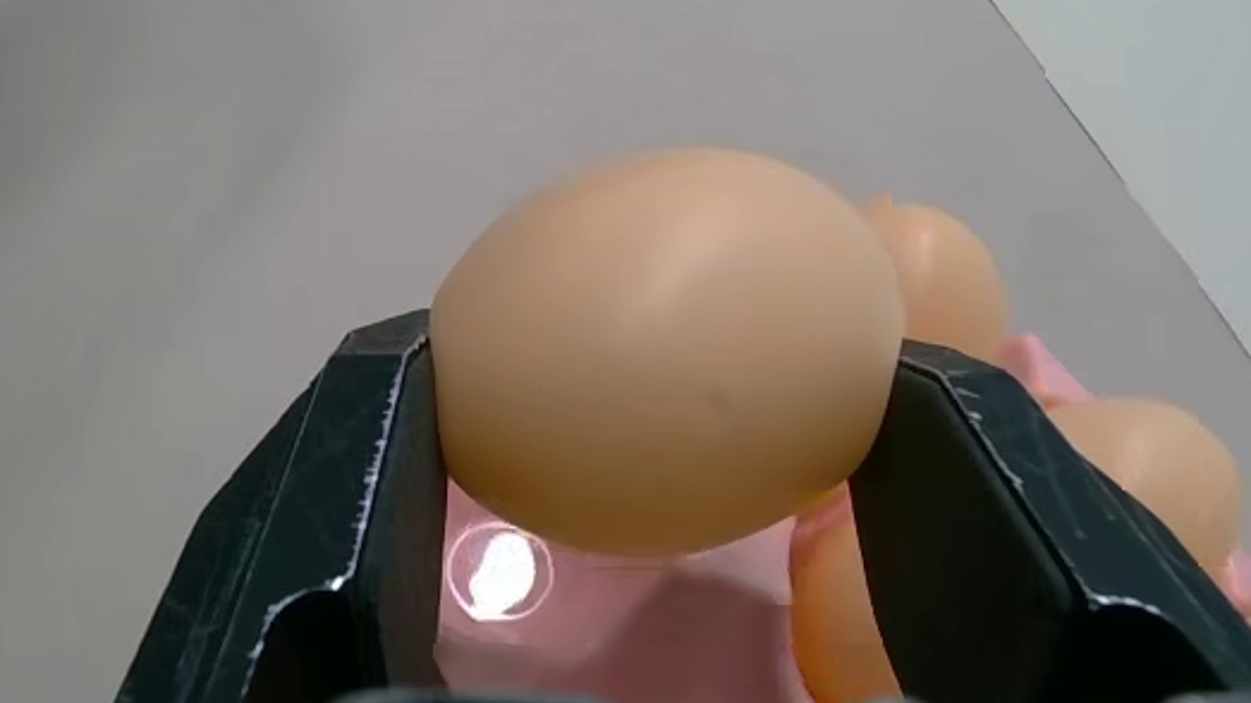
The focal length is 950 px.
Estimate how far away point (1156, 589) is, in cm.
6.1
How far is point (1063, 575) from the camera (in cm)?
6.2
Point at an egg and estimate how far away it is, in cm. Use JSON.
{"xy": [668, 333], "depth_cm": 7.9}
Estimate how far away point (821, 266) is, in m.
0.085
